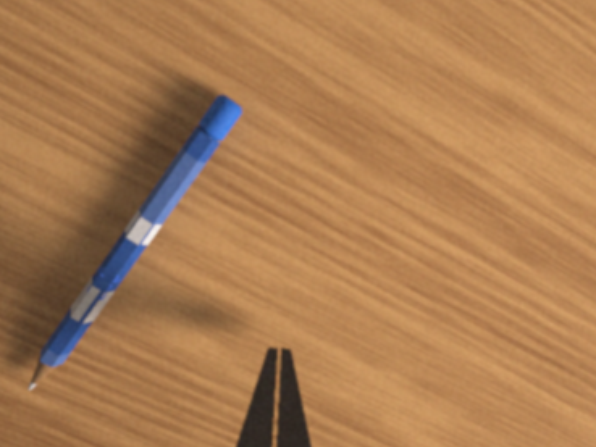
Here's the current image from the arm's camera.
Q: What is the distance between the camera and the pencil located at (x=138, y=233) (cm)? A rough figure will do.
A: 10
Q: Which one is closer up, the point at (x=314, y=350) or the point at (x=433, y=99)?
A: point at (x=433, y=99)
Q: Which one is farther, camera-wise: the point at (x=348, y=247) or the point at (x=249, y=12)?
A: point at (x=348, y=247)
